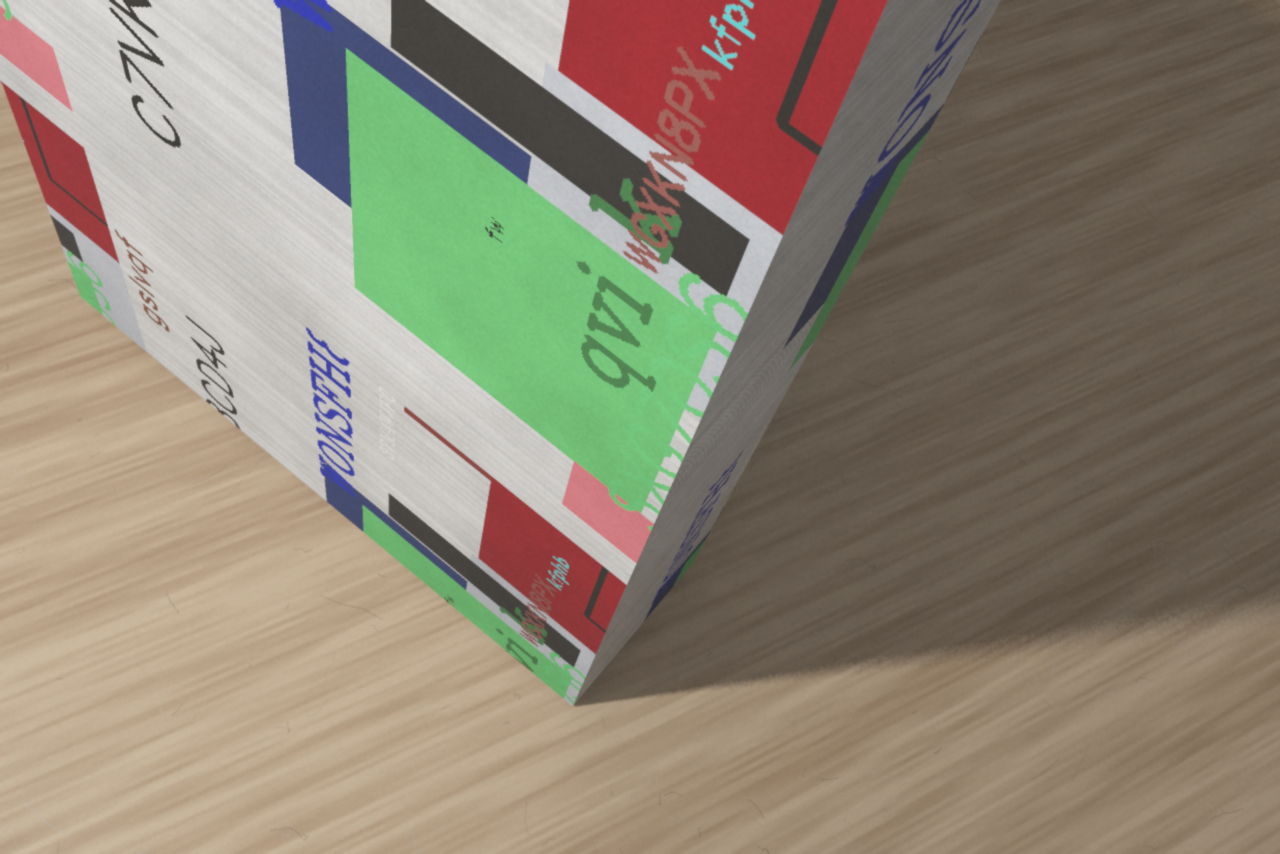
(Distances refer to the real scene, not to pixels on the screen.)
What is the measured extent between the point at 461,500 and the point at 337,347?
0.154 feet

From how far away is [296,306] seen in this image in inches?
12.01

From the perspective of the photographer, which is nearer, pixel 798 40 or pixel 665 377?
pixel 798 40

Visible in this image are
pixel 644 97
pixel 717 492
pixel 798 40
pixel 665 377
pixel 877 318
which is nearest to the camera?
pixel 798 40

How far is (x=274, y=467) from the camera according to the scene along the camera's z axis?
0.398 metres

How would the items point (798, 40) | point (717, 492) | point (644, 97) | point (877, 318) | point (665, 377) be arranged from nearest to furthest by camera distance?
point (798, 40) → point (644, 97) → point (665, 377) → point (717, 492) → point (877, 318)

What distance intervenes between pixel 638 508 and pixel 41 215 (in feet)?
0.849

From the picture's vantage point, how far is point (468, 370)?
270 millimetres

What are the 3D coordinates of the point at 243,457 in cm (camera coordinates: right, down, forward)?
(-11.6, 0.9, 39.8)

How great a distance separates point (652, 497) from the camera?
257mm

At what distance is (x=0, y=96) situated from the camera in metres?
0.440

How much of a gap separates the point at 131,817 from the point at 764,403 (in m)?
0.198

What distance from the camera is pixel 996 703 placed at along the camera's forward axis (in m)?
0.402

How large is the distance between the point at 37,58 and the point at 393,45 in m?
0.138

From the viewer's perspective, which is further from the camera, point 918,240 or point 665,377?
point 918,240

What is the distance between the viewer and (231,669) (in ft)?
1.211

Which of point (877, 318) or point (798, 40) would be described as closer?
point (798, 40)

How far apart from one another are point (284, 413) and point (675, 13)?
229 millimetres

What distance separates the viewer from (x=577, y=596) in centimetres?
31.8

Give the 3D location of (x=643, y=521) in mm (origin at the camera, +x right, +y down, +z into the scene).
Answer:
(1, 19, 267)

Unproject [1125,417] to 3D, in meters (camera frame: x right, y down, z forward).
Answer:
(0.164, -0.003, 0.457)

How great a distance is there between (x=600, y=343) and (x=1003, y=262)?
28.7 centimetres

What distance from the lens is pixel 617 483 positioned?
262mm
